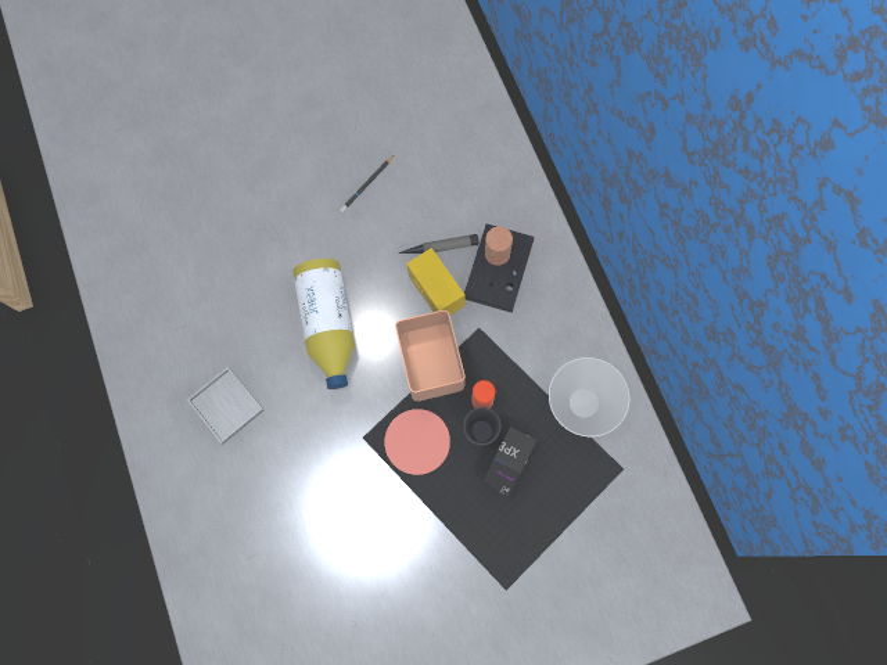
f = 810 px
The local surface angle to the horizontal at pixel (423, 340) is 0 degrees.
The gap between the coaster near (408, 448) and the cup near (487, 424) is 28 mm.
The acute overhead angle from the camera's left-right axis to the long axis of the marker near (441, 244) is 10 degrees.
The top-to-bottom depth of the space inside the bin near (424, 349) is 64 mm.
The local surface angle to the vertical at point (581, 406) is 89 degrees.
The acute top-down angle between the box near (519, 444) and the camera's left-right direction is 62 degrees.
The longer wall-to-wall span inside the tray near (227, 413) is 77 mm.
